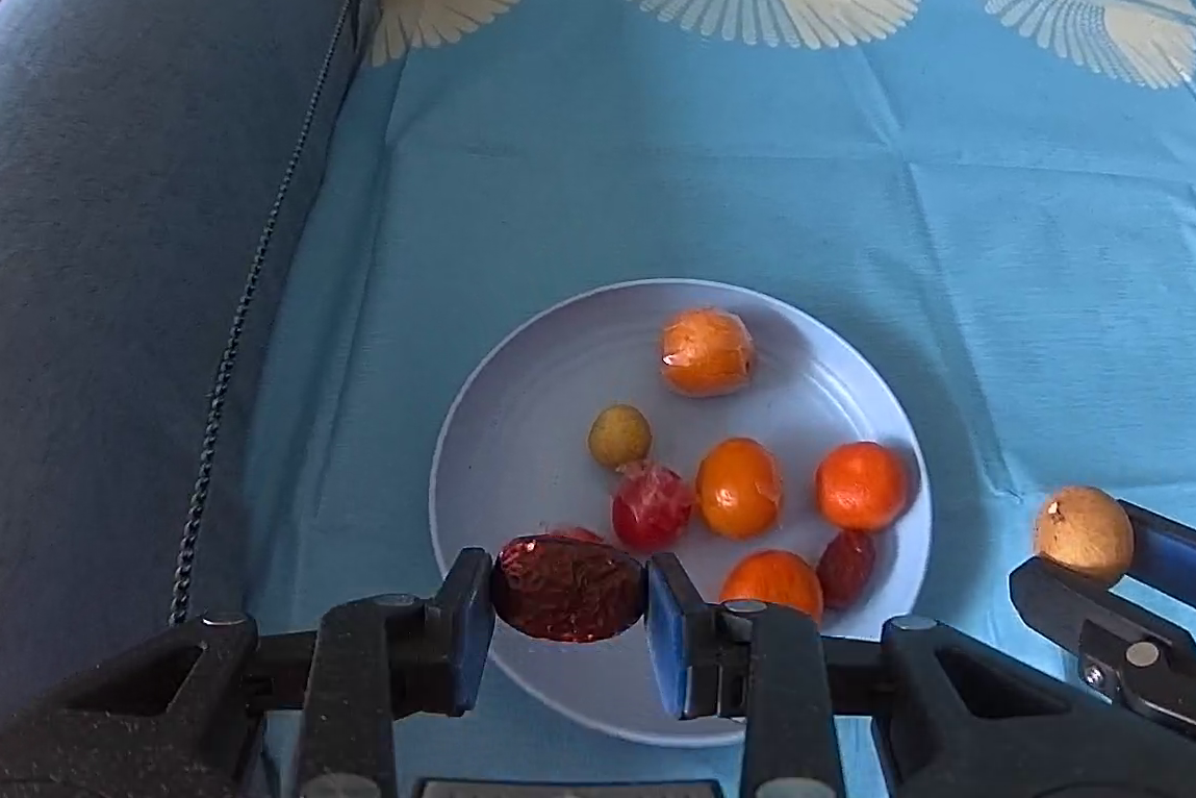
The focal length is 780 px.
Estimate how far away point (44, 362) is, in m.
0.214
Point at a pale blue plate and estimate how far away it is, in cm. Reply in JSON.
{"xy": [511, 464], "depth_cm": 31.5}
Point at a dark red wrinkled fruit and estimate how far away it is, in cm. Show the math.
Location: (569, 590)
Endpoints: (560, 641), (577, 540)
Apparent size = sqrt((577 - 560)**2 + (641 - 540)**2) = 102 px
Real size ~ 1.9 cm
Depth = focal length * real size / apparent size = 780 * 1.9 / 102 = 14.5 cm
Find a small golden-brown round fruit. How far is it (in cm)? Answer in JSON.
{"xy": [1084, 529], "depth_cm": 14.7}
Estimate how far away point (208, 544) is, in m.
0.275
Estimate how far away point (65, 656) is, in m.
0.189
